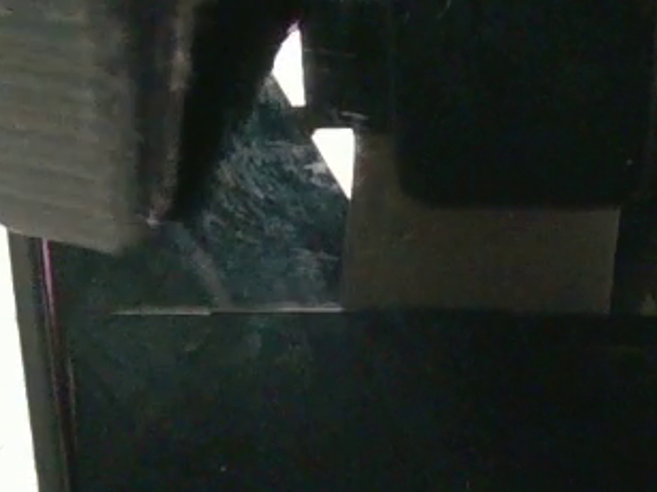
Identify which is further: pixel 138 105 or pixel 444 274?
pixel 444 274

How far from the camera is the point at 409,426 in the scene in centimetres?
8.4

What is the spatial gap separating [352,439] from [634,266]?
0.100ft

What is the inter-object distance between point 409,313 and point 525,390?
0.50 inches

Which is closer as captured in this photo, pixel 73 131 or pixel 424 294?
pixel 73 131

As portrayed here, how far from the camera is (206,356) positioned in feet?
0.281

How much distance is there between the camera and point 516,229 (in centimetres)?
8.2

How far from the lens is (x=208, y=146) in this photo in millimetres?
85

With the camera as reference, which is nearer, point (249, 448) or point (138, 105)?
point (138, 105)

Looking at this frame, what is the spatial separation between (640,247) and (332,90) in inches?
1.22

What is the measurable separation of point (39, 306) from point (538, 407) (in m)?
0.046

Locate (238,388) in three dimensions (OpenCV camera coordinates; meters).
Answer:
(-0.008, 0.013, 0.086)

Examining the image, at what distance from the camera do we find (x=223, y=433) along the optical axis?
0.282 ft

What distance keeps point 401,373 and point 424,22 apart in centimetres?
3.2

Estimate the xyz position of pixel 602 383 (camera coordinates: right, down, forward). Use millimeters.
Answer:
(25, 13, 81)

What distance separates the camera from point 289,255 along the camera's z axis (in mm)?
85

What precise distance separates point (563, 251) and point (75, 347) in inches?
1.77

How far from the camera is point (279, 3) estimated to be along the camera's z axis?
83 millimetres

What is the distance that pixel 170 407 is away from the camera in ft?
0.282

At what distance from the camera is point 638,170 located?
80mm

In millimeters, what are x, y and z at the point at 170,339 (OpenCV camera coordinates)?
(-14, 9, 86)
